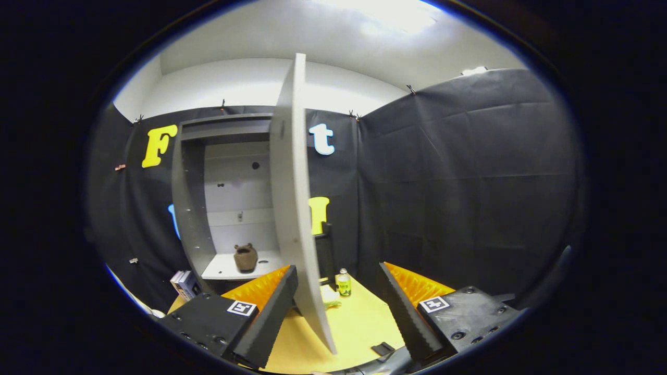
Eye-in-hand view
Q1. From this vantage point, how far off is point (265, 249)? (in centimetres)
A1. 73.4 centimetres

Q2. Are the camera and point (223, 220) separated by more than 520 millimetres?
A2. yep

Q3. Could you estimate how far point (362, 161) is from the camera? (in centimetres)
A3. 138.9 centimetres

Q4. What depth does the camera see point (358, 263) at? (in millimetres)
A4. 1356 millimetres

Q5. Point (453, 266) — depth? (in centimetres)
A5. 69.2 centimetres

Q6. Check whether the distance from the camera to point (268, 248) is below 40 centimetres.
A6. nope

